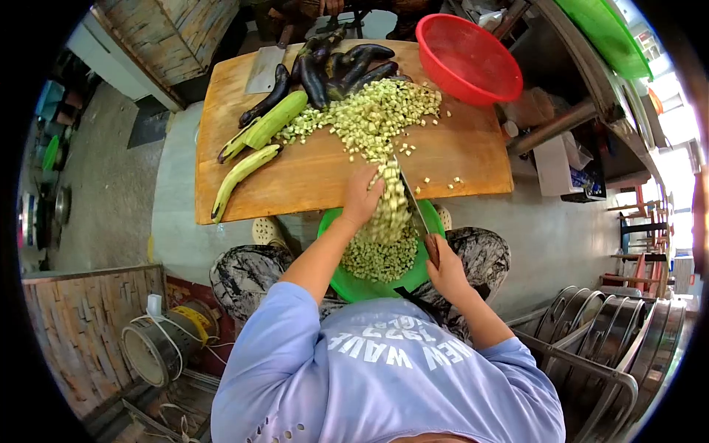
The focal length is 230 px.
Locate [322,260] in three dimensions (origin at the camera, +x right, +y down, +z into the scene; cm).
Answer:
(-6.7, 6.3, 37.3)

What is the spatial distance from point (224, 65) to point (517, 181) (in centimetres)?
125.0

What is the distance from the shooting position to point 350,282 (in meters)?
0.662

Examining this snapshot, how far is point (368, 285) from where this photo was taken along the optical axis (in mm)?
673

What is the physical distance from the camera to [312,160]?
19.17 inches

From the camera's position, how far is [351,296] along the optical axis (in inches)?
22.88

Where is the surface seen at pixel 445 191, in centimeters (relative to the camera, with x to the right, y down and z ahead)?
(20.1, -7.7, 52.9)

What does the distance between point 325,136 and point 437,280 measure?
1.306 feet

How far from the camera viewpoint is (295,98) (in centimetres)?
45.1

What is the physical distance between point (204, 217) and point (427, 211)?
0.611 metres

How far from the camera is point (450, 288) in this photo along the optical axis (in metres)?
0.385

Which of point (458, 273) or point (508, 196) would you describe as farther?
point (508, 196)

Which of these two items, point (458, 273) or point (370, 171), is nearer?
point (458, 273)

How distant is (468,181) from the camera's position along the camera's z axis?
54.0 centimetres

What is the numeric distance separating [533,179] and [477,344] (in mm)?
877

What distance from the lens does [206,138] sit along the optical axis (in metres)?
0.462

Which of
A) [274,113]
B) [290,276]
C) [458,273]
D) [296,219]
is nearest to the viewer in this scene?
[290,276]

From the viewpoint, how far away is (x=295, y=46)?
50.8cm

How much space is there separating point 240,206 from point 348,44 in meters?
0.563

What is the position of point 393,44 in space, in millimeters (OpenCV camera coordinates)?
(95, -557, 543)

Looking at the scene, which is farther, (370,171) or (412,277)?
(412,277)

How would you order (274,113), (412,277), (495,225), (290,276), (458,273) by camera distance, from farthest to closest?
1. (495,225)
2. (412,277)
3. (274,113)
4. (458,273)
5. (290,276)

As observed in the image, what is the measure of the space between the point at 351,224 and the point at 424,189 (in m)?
0.207
